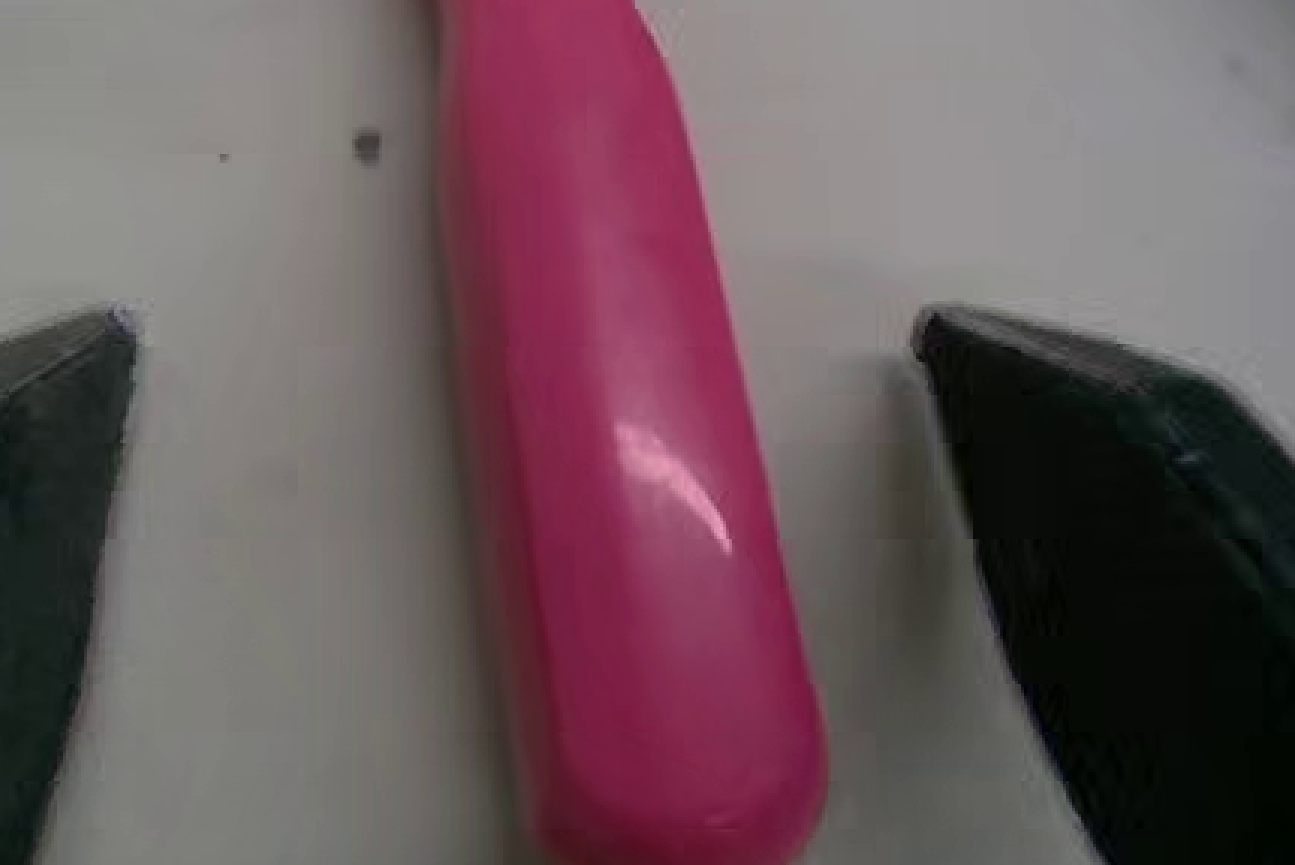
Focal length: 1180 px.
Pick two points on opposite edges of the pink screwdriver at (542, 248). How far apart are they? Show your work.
Physical size ≈ 2.2 cm
Opposite edges: (445, 265), (709, 220)
Apparent size = √((709 − 445)² + (265 − 220)²) = 268 px
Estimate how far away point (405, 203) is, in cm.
11.3
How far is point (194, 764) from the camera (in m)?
0.091
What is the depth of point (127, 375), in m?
0.099
